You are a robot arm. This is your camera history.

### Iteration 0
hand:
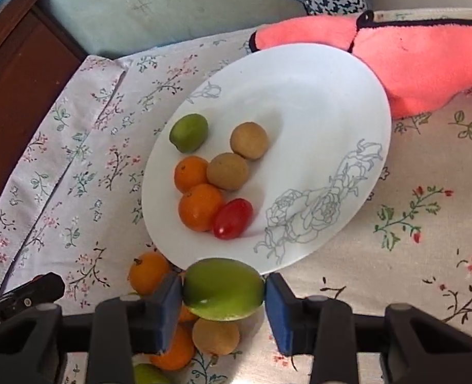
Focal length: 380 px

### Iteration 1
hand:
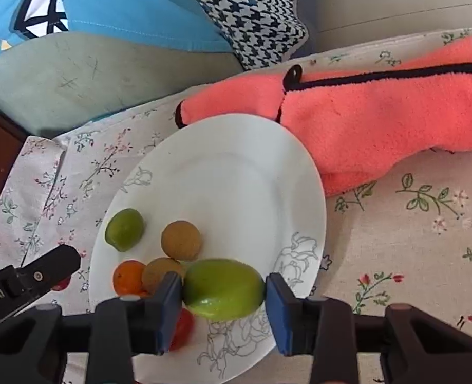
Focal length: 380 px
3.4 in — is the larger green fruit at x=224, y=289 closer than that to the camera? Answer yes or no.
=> No
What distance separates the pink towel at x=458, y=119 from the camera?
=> It's roughly 7.1 in from the lens.
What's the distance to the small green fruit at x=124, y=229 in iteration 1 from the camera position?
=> About 11.5 in from the camera.
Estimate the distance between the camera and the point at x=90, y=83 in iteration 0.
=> It's about 18.3 in away.
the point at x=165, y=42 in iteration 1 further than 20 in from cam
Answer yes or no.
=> No
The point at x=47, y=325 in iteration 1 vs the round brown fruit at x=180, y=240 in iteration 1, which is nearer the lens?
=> The point at x=47, y=325 in iteration 1 is nearer the lens.
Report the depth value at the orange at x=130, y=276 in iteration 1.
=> Maybe 10.2 in.
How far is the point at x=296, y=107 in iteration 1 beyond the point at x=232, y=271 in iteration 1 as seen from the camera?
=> by 4.6 in
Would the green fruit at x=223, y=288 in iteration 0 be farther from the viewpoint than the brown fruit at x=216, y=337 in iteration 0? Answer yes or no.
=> No
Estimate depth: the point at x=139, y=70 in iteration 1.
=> 14.7 in or so.
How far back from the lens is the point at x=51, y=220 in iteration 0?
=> 15.3 in or so.
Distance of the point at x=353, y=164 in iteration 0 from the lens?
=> It's 9.1 in away.
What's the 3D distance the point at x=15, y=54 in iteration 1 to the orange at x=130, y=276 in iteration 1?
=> roughly 11.6 in
